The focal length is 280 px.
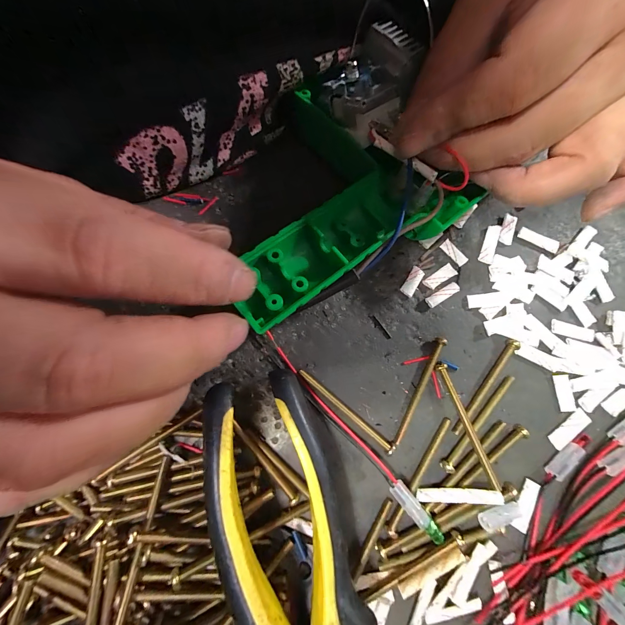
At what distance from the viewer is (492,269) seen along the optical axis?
0.507ft

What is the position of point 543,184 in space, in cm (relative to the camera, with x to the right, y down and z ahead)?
(9.4, -5.2, 11.3)

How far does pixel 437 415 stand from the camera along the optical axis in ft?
0.45

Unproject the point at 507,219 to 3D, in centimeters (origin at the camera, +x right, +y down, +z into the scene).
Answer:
(11.4, -5.4, 16.2)

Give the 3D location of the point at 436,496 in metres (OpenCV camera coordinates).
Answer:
(0.055, 0.081, 0.123)

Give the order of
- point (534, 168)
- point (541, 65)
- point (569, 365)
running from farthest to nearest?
point (569, 365) → point (534, 168) → point (541, 65)

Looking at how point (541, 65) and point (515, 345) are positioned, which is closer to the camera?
point (541, 65)

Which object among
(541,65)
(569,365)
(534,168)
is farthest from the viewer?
(569,365)

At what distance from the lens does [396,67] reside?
0.480ft

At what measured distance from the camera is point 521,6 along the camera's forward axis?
0.333 feet

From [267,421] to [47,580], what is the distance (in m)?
0.09

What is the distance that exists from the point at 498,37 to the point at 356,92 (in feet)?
0.20

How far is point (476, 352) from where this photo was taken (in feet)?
0.47

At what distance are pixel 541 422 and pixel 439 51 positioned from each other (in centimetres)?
17.8

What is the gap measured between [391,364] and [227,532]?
0.320ft

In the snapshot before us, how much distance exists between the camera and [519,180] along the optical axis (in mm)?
117

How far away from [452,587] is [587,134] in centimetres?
18.7

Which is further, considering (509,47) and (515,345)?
(515,345)

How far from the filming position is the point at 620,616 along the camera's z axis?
10.4 cm

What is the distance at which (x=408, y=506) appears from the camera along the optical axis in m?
0.12

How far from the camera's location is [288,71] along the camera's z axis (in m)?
0.14

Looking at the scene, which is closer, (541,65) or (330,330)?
(541,65)

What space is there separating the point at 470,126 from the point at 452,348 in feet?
0.33
